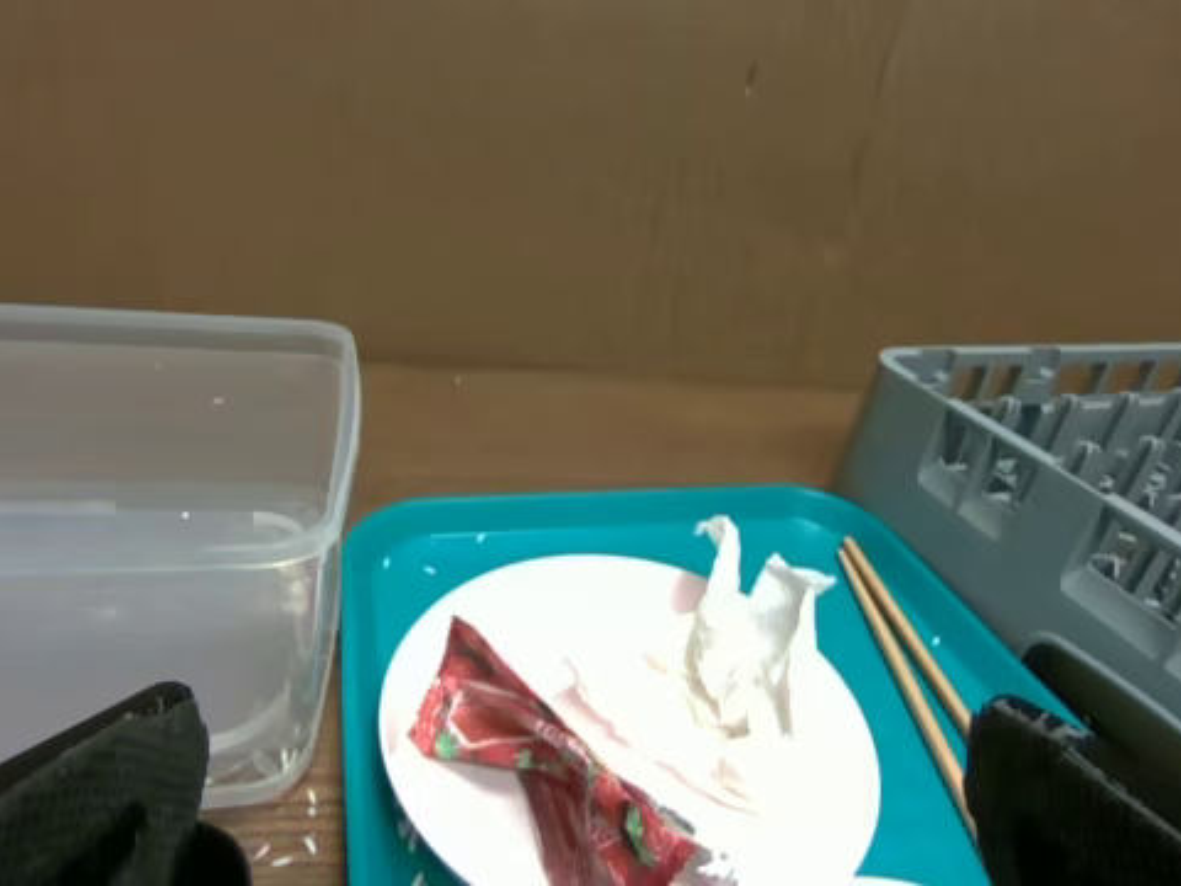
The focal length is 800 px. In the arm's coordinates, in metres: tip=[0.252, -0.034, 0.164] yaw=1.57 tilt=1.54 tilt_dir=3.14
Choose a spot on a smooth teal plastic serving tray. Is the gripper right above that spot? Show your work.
Smooth teal plastic serving tray: at (431, 542)
Going straight down, the gripper lands: below the image
Offset right in the image ≈ -0.055 m
Offset up in the image ≈ 0.266 m
Image right, in the arm's axes = (cos(yaw), sin(yaw)) = (cos(1.57), sin(1.57)) = (0.001, 1.000)
Image up, in the arm's axes = (-sin(yaw), cos(yaw)) = (-1.000, 0.001)
Move = offset right × image right + offset up × image up = -0.055 × (0.001, 1.000) + 0.266 × (-1.000, 0.001) = (-0.266, -0.055) m
Target = tip + move = (0.252, -0.034) + (-0.266, -0.055) = (-0.014, -0.089) m
Distance to move = √((-0.266)² + (-0.055)²) = 0.272 m
Lined up (within 0.02 m)? 0.272 ≥ 0.02, so no
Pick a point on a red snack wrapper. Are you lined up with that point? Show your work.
Red snack wrapper: at (485, 724)
Going straight down, the gripper lands: below the image
Offset right in the image ≈ -0.014 m
Offset up in the image ≈ 0.137 m
Image right, in the arm's axes = (cos(yaw), sin(yaw)) = (cos(1.57), sin(1.57)) = (0.001, 1.000)
Image up, in the arm's axes = (-sin(yaw), cos(yaw)) = (-1.000, 0.001)
Move = offset right × image right + offset up × image up = -0.014 × (0.001, 1.000) + 0.137 × (-1.000, 0.001) = (-0.137, -0.014) m
Target = tip + move = (0.252, -0.034) + (-0.137, -0.014) = (0.115, -0.048) m
Distance to move = √((-0.137)² + (-0.014)²) = 0.138 m
Lined up (within 0.02 m)? 0.138 ≥ 0.02, so no
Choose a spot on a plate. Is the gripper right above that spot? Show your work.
Plate: at (547, 604)
Going straight down, the gripper lands: below the image
Offset right in the image ≈ 0.005 m
Offset up in the image ≈ 0.213 m
Image right, in the arm's axes = (cos(yaw), sin(yaw)) = (cos(1.57), sin(1.57)) = (0.001, 1.000)
Image up, in the arm's axes = (-sin(yaw), cos(yaw)) = (-1.000, 0.001)
Move = offset right × image right + offset up × image up = 0.005 × (0.001, 1.000) + 0.213 × (-1.000, 0.001) = (-0.213, 0.005) m
Target = tip + move = (0.252, -0.034) + (-0.213, 0.005) = (0.039, -0.029) m
Distance to move = √((-0.213)² + 0.005²) = 0.213 m
Lined up (within 0.02 m)? 0.213 ≥ 0.02, so no
